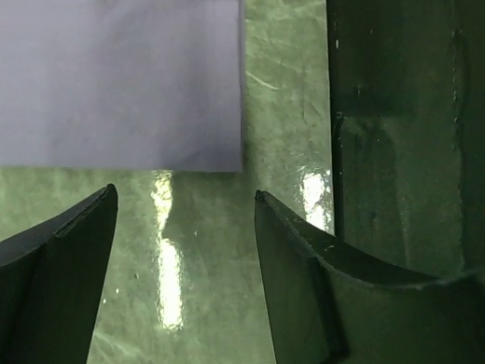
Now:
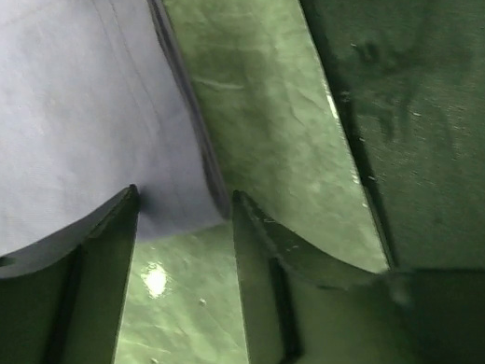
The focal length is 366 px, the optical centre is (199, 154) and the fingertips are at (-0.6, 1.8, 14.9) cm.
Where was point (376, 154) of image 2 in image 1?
[347, 158]
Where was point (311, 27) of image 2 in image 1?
[330, 67]
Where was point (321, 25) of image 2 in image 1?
[337, 68]
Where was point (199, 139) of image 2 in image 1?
[241, 115]
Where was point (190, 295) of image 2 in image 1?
[187, 227]
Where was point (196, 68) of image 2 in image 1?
[250, 67]
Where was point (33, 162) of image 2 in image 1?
[110, 90]
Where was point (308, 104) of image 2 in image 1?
[314, 113]
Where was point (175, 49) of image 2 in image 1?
[242, 50]
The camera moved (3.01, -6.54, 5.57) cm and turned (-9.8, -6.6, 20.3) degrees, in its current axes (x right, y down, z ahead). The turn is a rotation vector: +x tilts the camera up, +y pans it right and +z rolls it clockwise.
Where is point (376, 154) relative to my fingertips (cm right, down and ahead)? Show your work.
Same point in image 1: (347, 158)
Lens distortion: small
Corrected for the turn = (347, 158) rotated by (9.8, 6.6, -20.3) degrees = (382, 30)
Shift in y = 30 - 154 = -124 px
Pixels from centre = 30 - 154 = -124 px
Depth = (focal length * move down - pixels from centre * move ahead) / shift = (366 * (-6.54) - (-124) * 5.57) / (-124) = (-2393.64 - (-690.68)) / (-124) = -1702.96 / (-124) = 13.7 cm
Right of the camera = (x - centre x) * depth / focal length = (376 - 199) * 13.7 / 366 = 6.6 cm
Down from the camera = (y - centre y) * depth / focal length = (154 - 154) * 13.7 / 366 = 0.0 cm
Offset = (right, down, depth) - fingertips = (6.6, 0.0, 13.7) - (-0.6, 1.8, 14.9) = (7.2, -1.8, -1.2) cm
Would the fingertips close on that exact spot? no
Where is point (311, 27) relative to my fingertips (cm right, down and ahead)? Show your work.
Same point in image 1: (330, 67)
Lens distortion: small
Corrected for the turn = (330, 67) rotated by (9.8, 6.6, -20.3) degrees = (335, -61)
Shift in y = -61 - 27 = -88 px
Pixels from centre = -61 - 154 = -215 px
Depth = (focal length * move down - pixels from centre * move ahead) / shift = (366 * (-6.54) - (-215) * 5.57) / (-88) = (-2393.64 - (-1197.55)) / (-88) = -1196.09 / (-88) = 13.6 cm
Right of the camera = (x - centre x) * depth / focal length = (311 - 199) * 13.6 / 366 = 4.2 cm
Down from the camera = (y - centre y) * depth / focal length = (27 - 154) * 13.6 / 366 = -4.7 cm
Offset = (right, down, depth) - fingertips = (4.2, -4.7, 13.6) - (-0.6, 1.8, 14.9) = (4.8, -6.5, -1.3) cm
Would the fingertips close on that exact spot? no
